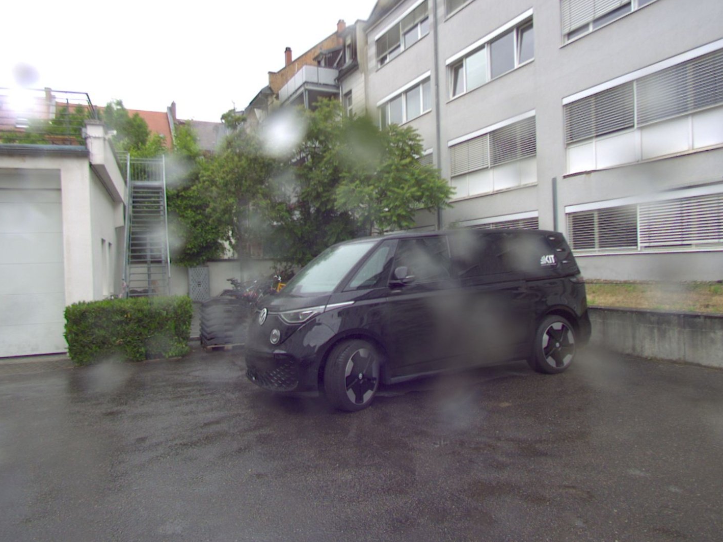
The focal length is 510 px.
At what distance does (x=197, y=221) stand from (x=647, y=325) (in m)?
17.6

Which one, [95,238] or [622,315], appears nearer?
[622,315]

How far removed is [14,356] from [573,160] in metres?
15.0

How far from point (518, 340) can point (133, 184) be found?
15466 millimetres

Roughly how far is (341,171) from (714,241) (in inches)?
420

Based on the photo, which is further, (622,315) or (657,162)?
(657,162)

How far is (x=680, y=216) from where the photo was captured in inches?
495

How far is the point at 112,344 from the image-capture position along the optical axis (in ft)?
26.4

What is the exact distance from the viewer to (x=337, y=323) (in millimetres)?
5106

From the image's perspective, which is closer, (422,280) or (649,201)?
(422,280)

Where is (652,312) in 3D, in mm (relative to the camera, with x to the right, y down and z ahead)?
(4070, 564, 7466)

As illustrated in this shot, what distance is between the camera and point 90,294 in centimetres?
968

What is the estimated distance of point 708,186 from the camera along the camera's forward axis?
1190 centimetres

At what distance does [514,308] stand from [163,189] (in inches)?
599

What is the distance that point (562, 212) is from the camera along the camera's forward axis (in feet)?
50.2

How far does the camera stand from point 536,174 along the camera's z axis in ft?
53.7

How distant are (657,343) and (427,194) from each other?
9729mm

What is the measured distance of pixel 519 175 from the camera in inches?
666

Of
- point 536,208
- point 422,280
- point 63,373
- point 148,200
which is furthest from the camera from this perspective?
point 148,200

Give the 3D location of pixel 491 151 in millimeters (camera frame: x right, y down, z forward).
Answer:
(4480, -4021, 17894)

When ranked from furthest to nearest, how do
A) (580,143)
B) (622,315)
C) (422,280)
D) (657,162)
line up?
(580,143), (657,162), (622,315), (422,280)

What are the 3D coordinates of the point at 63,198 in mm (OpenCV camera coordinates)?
(-5810, -1382, 9513)

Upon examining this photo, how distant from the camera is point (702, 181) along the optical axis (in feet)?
39.2
